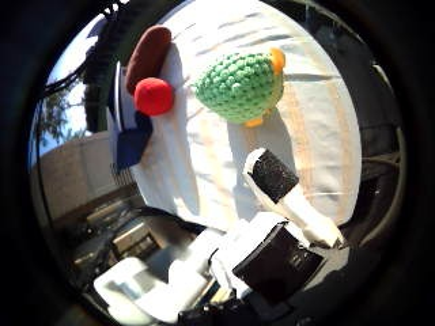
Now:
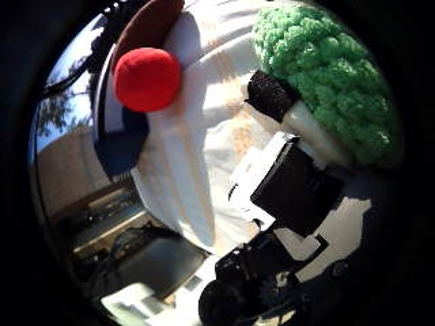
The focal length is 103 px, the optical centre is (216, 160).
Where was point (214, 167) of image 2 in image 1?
[191, 142]
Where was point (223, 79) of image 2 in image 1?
[192, 96]
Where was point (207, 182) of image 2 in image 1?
[188, 153]
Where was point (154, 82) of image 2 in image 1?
[159, 99]
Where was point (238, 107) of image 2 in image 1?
[199, 109]
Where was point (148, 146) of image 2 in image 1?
[151, 141]
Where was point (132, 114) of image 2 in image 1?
[142, 116]
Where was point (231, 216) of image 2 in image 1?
[204, 173]
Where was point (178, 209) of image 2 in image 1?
[173, 185]
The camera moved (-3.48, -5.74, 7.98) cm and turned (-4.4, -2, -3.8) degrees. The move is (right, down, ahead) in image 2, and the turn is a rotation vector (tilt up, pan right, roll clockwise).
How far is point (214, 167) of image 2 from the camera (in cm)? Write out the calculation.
Same point in image 1: (191, 142)
Lens distortion: small
Without the rotation = (191, 142) rotated by (4.4, 2, 3.8) degrees = (196, 132)
Parallax in y = 132 − 167 = -35 px
Pixels from centre = 132 − 160 = -28 px
Depth = (focal length × move down − pixels from centre × move ahead) / parallax = (103 × (-5.74) − (-28) × 7.98) / (-35) = (-591.22 − (-223.44)) / (-35) = -367.78 / (-35) = 10.5 cm
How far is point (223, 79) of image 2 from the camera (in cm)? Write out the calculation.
Same point in image 1: (192, 96)
Lens distortion: too large to triangulate
Depth ≈ 7.2 cm
